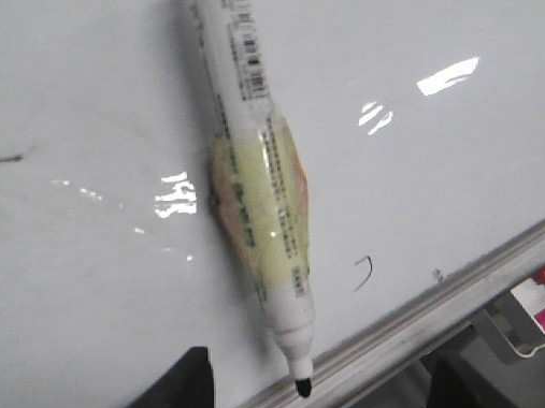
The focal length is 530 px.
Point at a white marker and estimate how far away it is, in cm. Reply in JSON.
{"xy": [258, 177], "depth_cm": 15.3}
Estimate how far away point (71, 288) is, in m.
0.157
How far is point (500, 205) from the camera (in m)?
0.240
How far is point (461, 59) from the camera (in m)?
0.219
